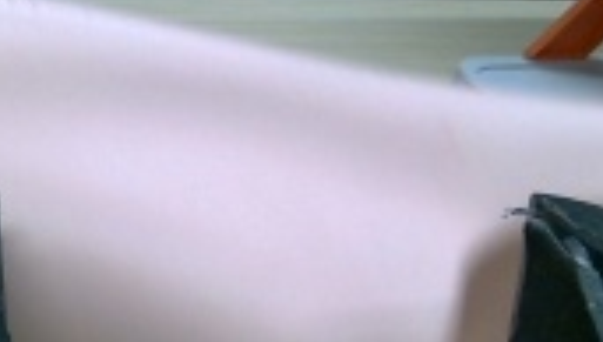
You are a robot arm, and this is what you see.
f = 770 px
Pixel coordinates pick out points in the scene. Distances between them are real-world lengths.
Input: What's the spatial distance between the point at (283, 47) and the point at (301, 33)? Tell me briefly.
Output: Roughly 1.0 inches in a straight line.
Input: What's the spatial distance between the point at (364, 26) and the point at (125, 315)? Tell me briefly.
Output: Roughly 14.1 inches in a straight line.
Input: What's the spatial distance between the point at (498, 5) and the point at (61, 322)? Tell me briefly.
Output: Roughly 18.3 inches in a straight line.
